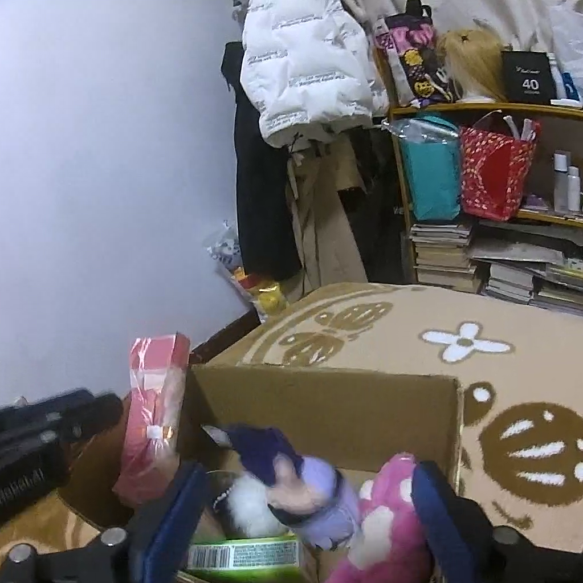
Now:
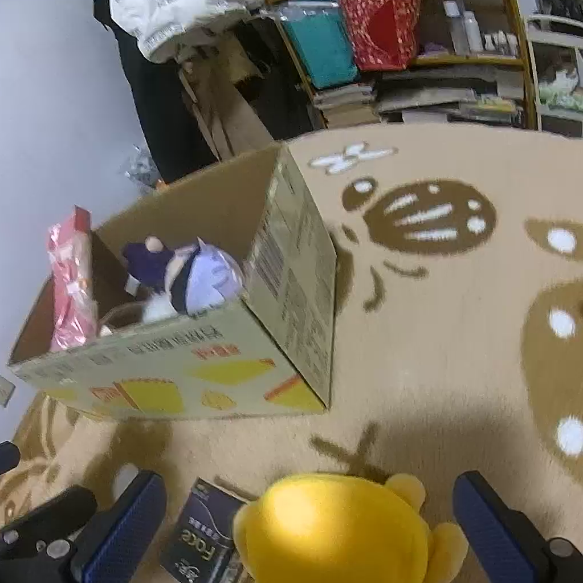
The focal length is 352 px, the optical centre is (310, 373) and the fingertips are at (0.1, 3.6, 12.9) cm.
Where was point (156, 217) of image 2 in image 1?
[279, 395]
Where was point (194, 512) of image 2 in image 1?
out of view
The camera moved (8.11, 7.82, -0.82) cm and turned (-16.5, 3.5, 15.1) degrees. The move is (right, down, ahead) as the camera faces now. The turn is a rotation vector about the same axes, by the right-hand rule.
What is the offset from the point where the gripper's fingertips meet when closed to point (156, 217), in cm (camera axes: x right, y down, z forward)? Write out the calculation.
Match in image 1: (279, 395)
Lens distortion: too large to triangulate
Depth ≈ 24.8 cm
Right of the camera ≈ -12.6 cm
Down from the camera ≈ -12.8 cm
Offset = (right, down, depth) - fingertips = (-12.6, -12.8, 24.8) - (0.1, 3.6, 12.9) = (-12.7, -16.4, 11.9) cm
Would closing now pinch that exact spot? no
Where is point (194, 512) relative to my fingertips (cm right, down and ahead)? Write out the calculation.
Match in image 1: out of view, so can't triangulate
Depth ≈ 18.8 cm
Right of the camera ≈ -6.8 cm
Down from the camera ≈ 8.2 cm
Offset = (right, down, depth) - fingertips = (-6.8, 8.2, 18.8) - (0.1, 3.6, 12.9) = (-6.9, 4.6, 5.9) cm
Would closing now pinch that exact spot? no
